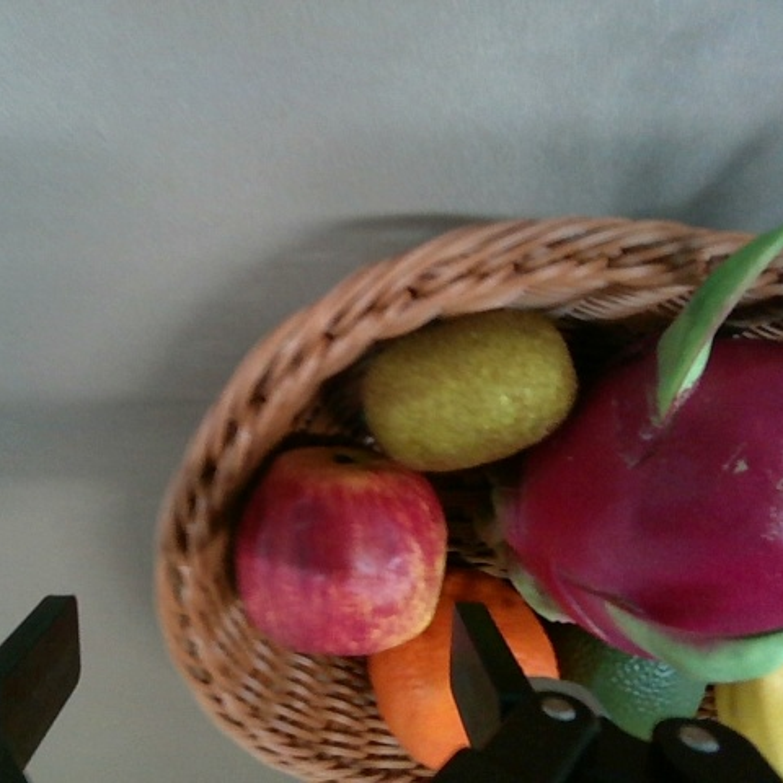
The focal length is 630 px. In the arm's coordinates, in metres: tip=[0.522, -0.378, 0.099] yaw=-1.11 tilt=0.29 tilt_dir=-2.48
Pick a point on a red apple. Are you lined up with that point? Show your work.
Red apple: at (341, 534)
Going straight down, the gripper lands at: (264, 559)
Error right in the image: about 0.024 m
Error up in the image: about 0.009 m
Image right, in the arm's axes = (cos(yaw), sin(yaw)) = (cos(-1.11), sin(-1.11)) = (0.445, -0.896)
Image up, in the arm's axes = (-sin(yaw), cos(yaw)) = (0.896, 0.445)
Move = error right * image right + error up * image up = 0.024 * (0.445, -0.896) + 0.009 * (0.896, 0.445) = (0.019, -0.017) m
Goal = tip + move = (0.522, -0.378) + (0.019, -0.017) = (0.541, -0.395) m
Distance to move = sqrt(0.019^2 + (-0.017)^2) = 0.025 m
Lined up (within 0.02 m)? 0.025 >= 0.02, so no
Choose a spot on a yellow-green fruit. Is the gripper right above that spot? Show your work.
Yellow-green fruit: at (460, 392)
Going straight down, the gripper lands at: (264, 559)
Error right in the image: about 0.059 m
Error up in the image: about 0.051 m
Image right, in the arm's axes = (cos(yaw), sin(yaw)) = (cos(-1.11), sin(-1.11)) = (0.445, -0.896)
Image up, in the arm's axes = (-sin(yaw), cos(yaw)) = (0.896, 0.445)
Move = error right * image right + error up * image up = 0.059 * (0.445, -0.896) + 0.051 * (0.896, 0.445) = (0.072, -0.030) m
Goal = tip + move = (0.522, -0.378) + (0.072, -0.030) = (0.594, -0.408) m
Distance to move = sqrt(0.072^2 + (-0.030)^2) = 0.078 m
Lined up (within 0.02 m)? 0.078 >= 0.02, so no
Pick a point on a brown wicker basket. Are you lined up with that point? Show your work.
Brown wicker basket: at (610, 276)
Going straight down, the gripper lands at: (264, 559)
Error right in the image: about 0.100 m
Error up in the image: about 0.083 m
Image right, in the arm's axes = (cos(yaw), sin(yaw)) = (cos(-1.11), sin(-1.11)) = (0.445, -0.896)
Image up, in the arm's axes = (-sin(yaw), cos(yaw)) = (0.896, 0.445)
Move = error right * image right + error up * image up = 0.100 * (0.445, -0.896) + 0.083 * (0.896, 0.445) = (0.119, -0.053) m
Goal = tip + move = (0.522, -0.378) + (0.119, -0.053) = (0.641, -0.431) m
Distance to move = sqrt(0.119^2 + (-0.053)^2) = 0.130 m
Lined up (within 0.02 m)? 0.130 >= 0.02, so no
